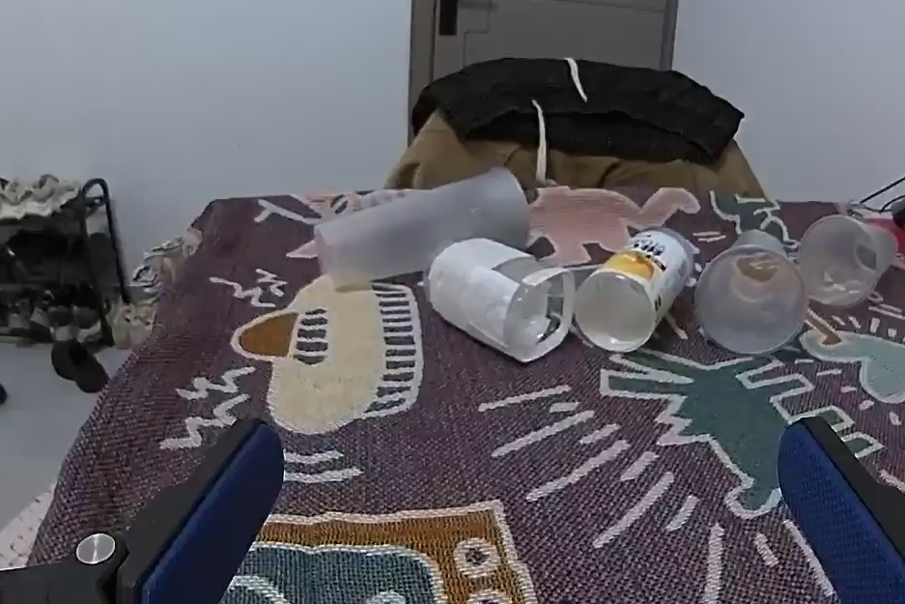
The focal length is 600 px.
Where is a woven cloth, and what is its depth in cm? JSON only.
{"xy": [540, 592], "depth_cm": 23.1}
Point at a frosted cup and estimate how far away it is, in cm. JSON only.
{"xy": [389, 240], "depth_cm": 50.4}
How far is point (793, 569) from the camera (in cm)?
24.1
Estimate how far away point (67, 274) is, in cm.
142.5
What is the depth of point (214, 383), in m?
0.35
